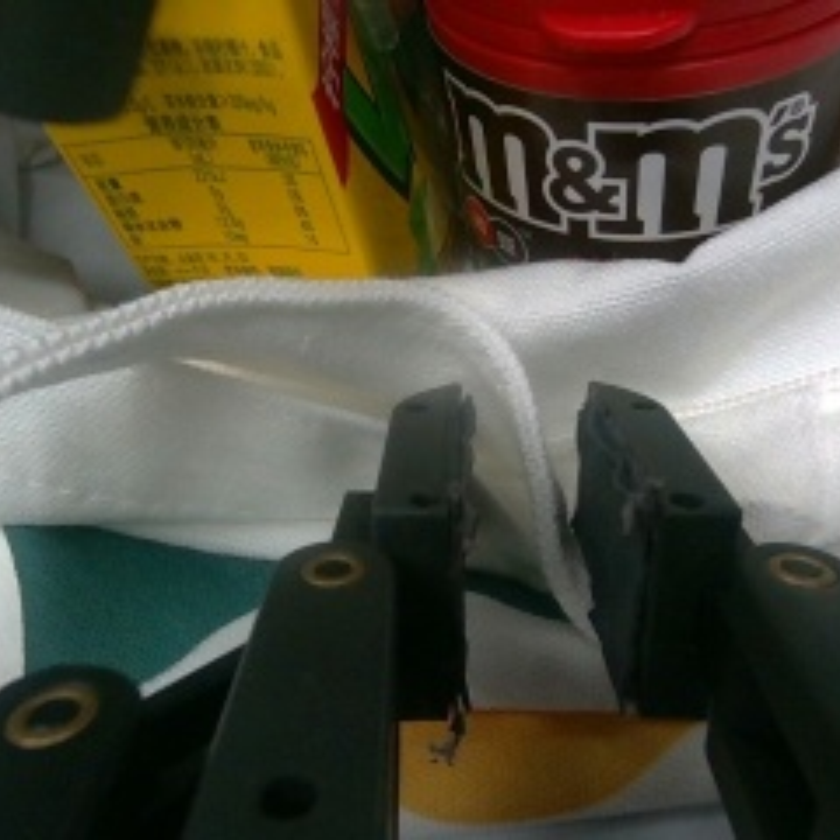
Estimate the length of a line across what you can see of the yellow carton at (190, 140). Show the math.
Actual size ≈ 5.0 cm
Endpoints: (58, 145), (407, 134)
Apparent size = √((407 - 58)² + (145 - 134)²) = 349 px
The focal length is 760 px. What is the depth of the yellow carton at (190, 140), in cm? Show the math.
Depth = focal length × actual size / apparent size = 760 × 5.0 / 349 = 10.9 cm
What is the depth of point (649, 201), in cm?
10.4
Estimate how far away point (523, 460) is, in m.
0.09
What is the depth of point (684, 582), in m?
0.07
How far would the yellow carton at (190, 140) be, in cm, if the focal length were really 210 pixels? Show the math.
Depth = focal length × actual size / apparent size = 210 × 5.0 / 349 = 3.0 cm
